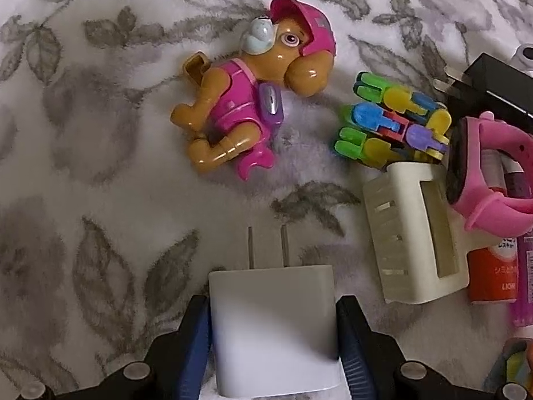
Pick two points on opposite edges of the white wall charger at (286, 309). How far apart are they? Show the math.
Actual size: about 3.9 cm
Edges: (211, 316), (335, 305)
Size in the image = sqrt((335 - 211)^2 + (316 - 305)^2) = 124 px
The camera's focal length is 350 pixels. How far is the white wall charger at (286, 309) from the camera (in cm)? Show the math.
Distance = focal length * actual size / size in the image = 350 * 3.9 / 124 = 11.0 cm
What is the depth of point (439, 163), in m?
0.125
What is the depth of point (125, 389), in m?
0.067
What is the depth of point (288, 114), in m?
0.149
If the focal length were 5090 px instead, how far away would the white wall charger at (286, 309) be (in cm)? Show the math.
Distance = focal length * actual size / size in the image = 5090 * 3.9 / 124 = 160.1 cm
